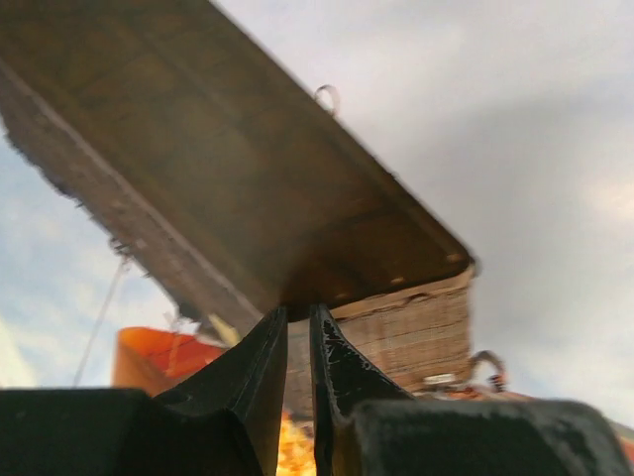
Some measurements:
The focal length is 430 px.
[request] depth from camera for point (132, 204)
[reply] Approx. 140 millimetres.
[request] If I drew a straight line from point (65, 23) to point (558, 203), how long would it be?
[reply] Approx. 156 millimetres.
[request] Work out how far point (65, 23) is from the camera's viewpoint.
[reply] Approx. 122 millimetres.
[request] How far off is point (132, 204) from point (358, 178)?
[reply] Approx. 74 millimetres.
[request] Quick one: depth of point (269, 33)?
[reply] Approx. 125 millimetres.
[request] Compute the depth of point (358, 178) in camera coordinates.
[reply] Approx. 123 millimetres.
